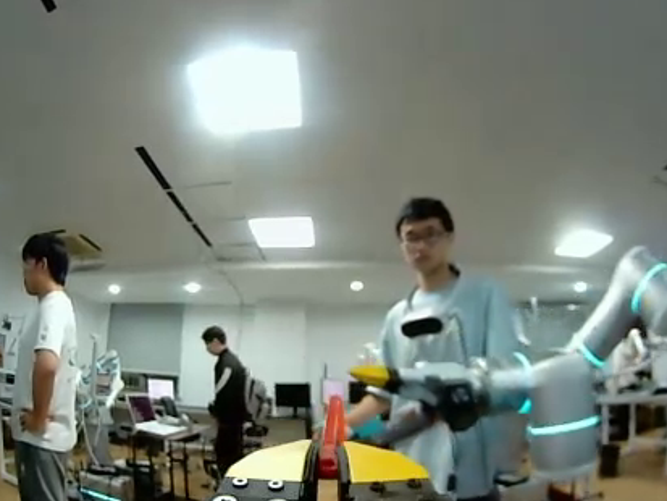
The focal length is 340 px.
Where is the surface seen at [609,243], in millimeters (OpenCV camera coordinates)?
(3663, -243, 3476)

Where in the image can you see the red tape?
(331, 430)

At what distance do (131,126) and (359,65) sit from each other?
146.9cm

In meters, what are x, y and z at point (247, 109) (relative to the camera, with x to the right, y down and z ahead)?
(-0.486, -0.829, 1.822)

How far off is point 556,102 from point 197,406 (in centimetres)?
552.2

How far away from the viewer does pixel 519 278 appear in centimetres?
416.9

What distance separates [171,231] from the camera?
10.661 feet

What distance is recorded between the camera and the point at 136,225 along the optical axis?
120.41 inches

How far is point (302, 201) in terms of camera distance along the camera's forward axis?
293.2cm

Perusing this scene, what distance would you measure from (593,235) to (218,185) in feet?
13.464

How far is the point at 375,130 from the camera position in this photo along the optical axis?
2.150 meters

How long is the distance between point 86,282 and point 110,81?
3.856m

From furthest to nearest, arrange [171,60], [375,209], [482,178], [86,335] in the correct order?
[86,335], [375,209], [482,178], [171,60]

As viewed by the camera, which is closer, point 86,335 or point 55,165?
point 55,165

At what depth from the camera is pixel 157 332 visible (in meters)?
4.892

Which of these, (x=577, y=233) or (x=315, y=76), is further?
(x=577, y=233)

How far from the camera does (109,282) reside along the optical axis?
4174 millimetres

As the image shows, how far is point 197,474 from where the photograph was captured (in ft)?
9.988
